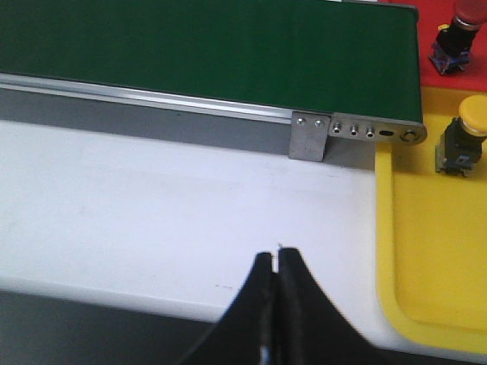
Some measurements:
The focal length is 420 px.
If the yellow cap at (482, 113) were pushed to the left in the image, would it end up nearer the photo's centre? yes
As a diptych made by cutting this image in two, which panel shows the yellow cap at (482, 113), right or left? right
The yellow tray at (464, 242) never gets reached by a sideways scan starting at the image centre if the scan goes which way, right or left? left
